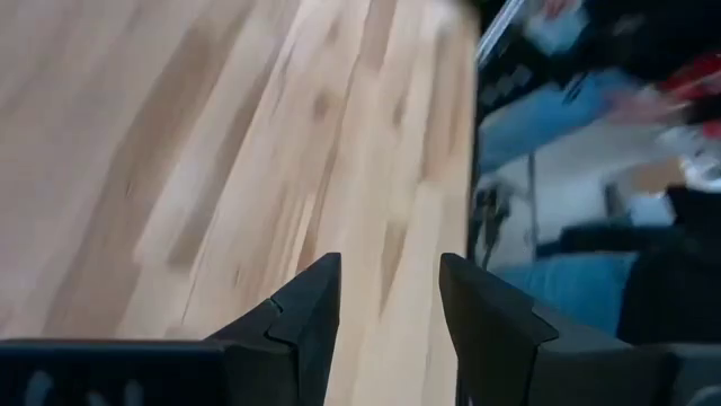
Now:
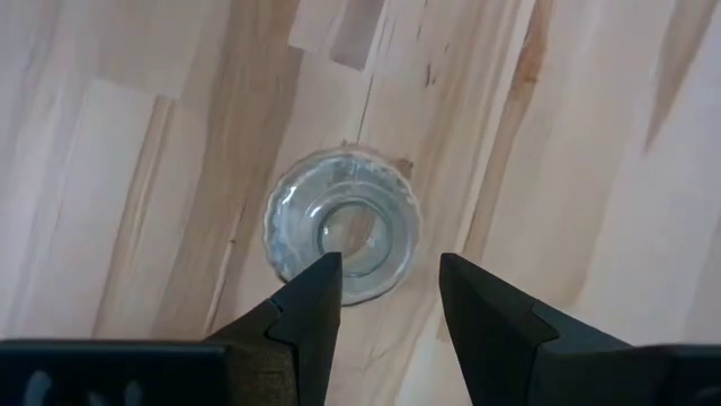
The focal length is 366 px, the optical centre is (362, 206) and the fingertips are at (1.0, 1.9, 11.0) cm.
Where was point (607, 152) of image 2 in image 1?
[356, 326]
